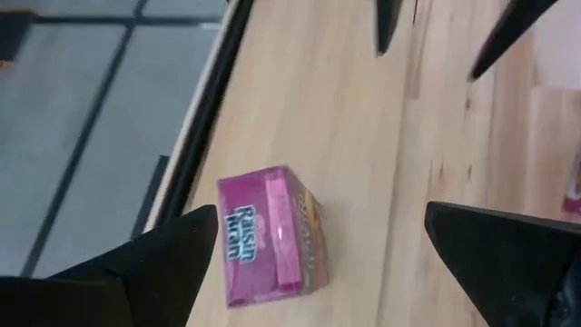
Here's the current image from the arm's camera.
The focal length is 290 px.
the point at (443,143) observed depth	12 in.
range to the point at (283,234)	6 in.
the point at (380,237) range from camera	10 in.
farther target (the point at (194,311), the point at (59,200))	The point at (59,200).
